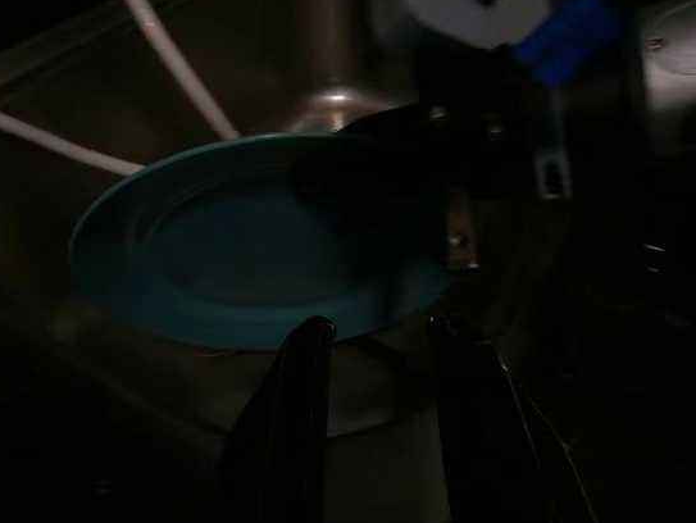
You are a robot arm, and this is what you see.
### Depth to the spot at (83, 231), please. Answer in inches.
Around 7.9 in

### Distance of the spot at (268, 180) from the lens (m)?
Around 0.225 m

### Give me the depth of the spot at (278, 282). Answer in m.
Around 0.292 m

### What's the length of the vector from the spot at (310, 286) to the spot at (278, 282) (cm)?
Around 1.9 cm

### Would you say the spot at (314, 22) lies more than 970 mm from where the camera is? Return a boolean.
False

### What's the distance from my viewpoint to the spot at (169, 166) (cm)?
Around 19.2 cm

